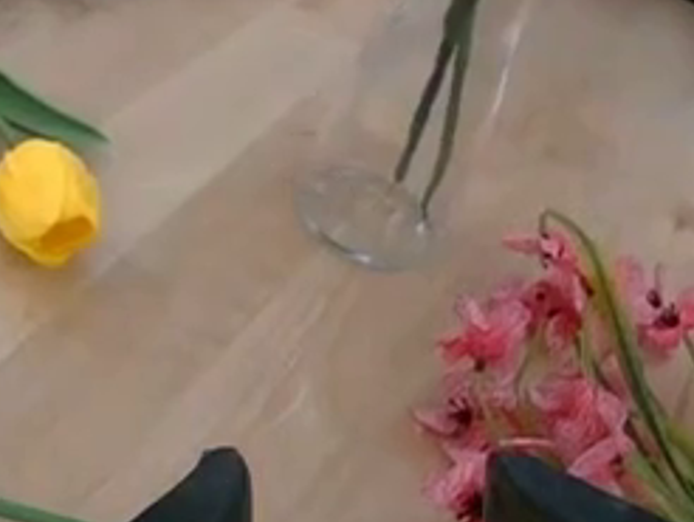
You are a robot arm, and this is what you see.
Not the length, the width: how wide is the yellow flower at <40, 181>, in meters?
0.037 m
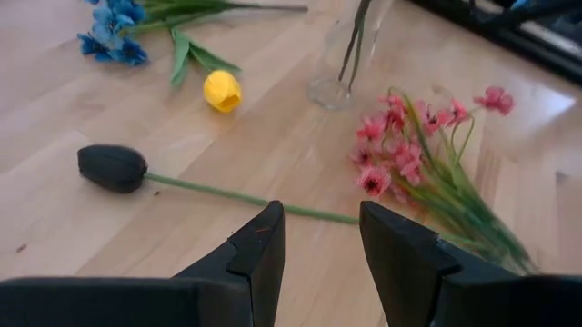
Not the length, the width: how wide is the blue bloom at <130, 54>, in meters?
0.025 m
